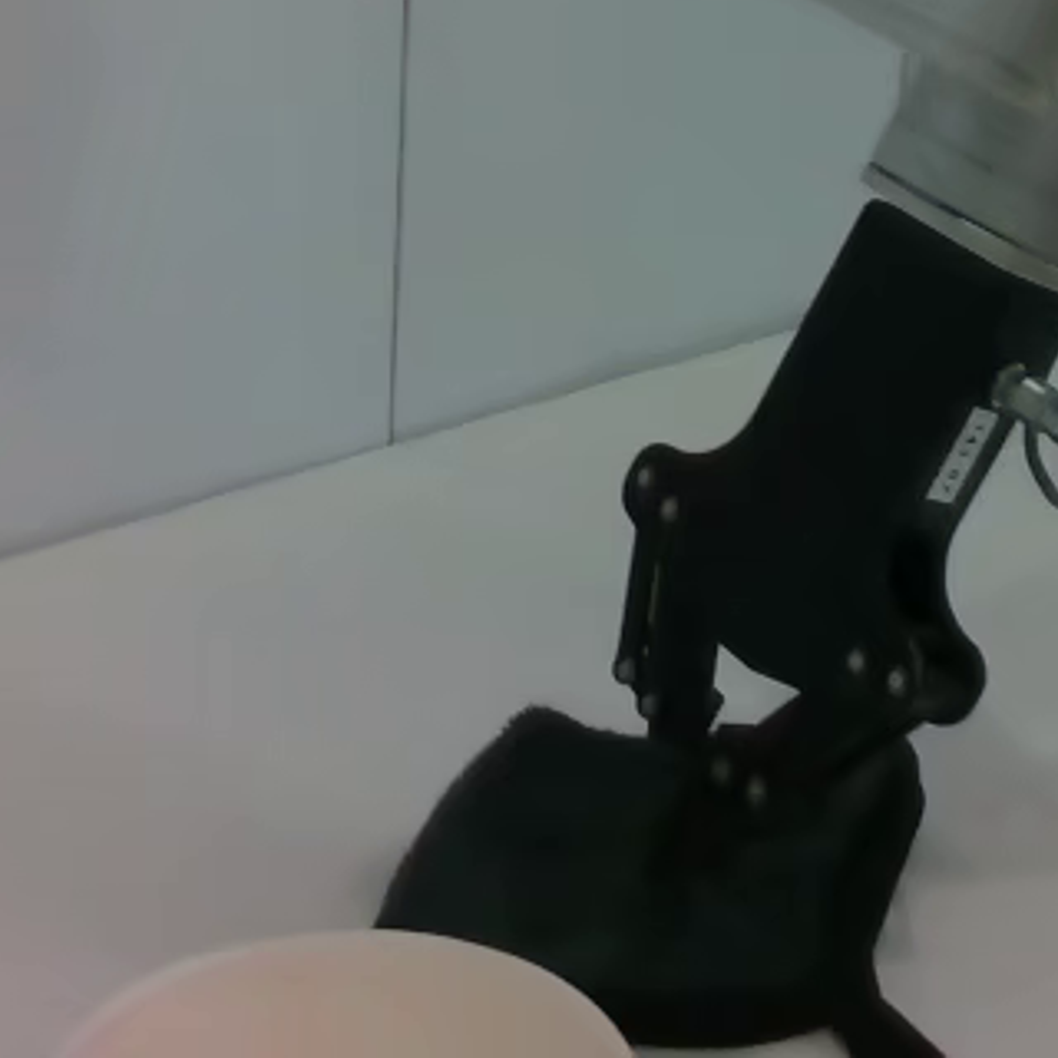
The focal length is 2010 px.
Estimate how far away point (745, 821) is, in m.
0.42
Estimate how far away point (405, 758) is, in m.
0.52
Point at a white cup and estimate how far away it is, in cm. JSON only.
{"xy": [368, 993], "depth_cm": 26.8}
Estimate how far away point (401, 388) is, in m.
0.77
